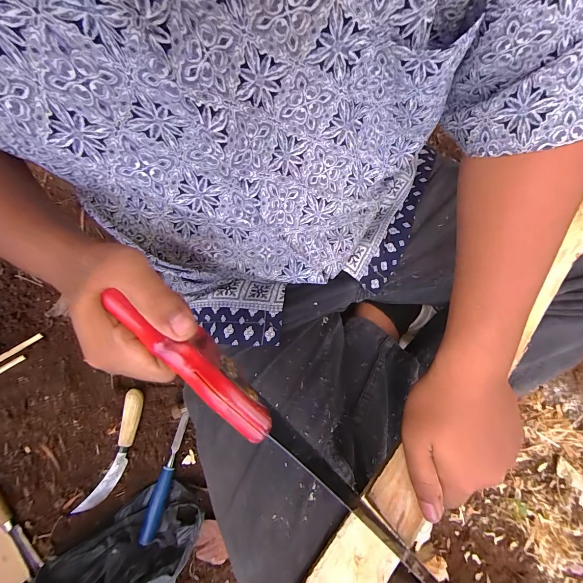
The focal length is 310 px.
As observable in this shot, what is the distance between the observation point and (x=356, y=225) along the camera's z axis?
0.298 meters

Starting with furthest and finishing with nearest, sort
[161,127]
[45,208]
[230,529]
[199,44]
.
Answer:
[230,529], [45,208], [161,127], [199,44]

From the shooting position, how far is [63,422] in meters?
0.528

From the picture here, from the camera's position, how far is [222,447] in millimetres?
309

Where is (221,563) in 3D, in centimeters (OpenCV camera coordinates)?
(-12.0, 46.2, 51.9)

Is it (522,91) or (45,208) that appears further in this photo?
(45,208)

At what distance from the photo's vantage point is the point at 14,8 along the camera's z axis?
0.130m

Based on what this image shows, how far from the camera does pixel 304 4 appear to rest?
5.73 inches

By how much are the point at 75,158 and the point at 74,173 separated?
76 millimetres

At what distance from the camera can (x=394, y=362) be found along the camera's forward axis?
1.348 feet

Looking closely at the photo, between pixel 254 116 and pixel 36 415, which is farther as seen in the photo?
pixel 36 415

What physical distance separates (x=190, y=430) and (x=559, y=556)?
2.575 feet

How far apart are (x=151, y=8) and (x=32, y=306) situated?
0.612 metres

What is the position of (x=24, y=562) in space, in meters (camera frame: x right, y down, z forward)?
(-0.436, 0.442, 0.499)

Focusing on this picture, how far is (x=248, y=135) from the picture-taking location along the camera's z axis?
195 mm

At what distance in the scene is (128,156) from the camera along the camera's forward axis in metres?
0.190

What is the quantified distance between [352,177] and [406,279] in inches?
7.58

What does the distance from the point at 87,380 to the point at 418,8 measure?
2.133 feet

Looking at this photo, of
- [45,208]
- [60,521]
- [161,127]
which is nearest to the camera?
[161,127]

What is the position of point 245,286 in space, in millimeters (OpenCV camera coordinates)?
(-53, -6, 351)

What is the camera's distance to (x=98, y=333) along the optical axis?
0.189 metres

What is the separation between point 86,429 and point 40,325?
8.01 inches
